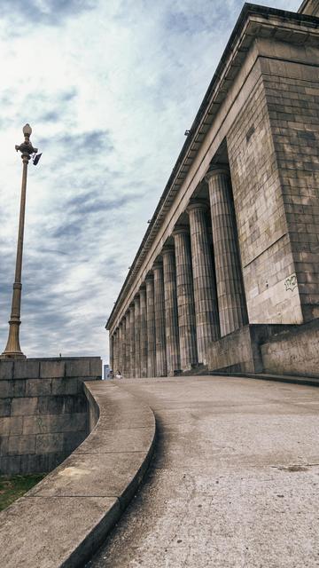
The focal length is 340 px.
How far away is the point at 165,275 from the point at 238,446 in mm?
28573

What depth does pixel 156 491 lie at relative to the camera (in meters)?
2.54

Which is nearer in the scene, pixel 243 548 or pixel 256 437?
pixel 243 548

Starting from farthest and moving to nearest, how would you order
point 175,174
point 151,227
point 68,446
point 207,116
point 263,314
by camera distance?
point 151,227 > point 175,174 > point 207,116 > point 263,314 > point 68,446

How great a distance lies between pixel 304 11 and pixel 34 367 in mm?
22780

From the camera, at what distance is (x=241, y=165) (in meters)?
16.7

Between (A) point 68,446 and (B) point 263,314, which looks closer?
(A) point 68,446

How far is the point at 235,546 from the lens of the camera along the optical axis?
1.78 metres

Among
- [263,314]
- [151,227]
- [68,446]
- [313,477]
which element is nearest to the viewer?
[313,477]

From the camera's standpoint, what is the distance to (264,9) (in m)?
15.0

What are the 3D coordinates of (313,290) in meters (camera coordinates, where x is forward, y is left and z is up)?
(12.52, -5.68, -0.25)

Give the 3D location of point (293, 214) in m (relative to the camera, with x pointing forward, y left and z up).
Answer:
(13.18, -5.22, 2.70)

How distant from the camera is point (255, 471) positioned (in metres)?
2.80

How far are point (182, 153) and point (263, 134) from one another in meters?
9.39

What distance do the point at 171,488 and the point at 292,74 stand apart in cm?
1799

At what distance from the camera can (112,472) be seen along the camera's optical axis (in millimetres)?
2529

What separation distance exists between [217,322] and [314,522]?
20629 millimetres

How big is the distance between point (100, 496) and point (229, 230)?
18504 millimetres

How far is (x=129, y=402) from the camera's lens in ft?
19.1

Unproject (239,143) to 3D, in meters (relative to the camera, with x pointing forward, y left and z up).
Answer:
(16.86, -3.99, 6.98)

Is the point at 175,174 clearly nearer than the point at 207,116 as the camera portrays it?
No

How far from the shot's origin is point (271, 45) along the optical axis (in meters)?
15.5

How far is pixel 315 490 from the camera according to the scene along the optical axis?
7.92 feet
